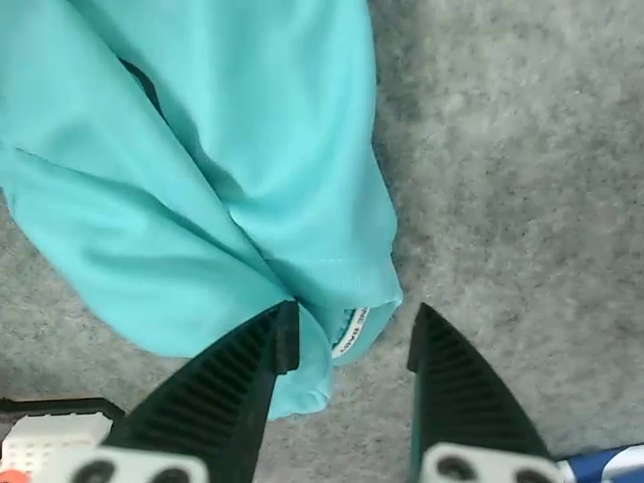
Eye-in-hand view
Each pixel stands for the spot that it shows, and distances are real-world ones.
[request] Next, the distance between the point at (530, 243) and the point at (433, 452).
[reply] 13.0 cm
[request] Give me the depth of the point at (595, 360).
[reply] 21.2 cm
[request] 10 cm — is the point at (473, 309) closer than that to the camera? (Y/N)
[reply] N
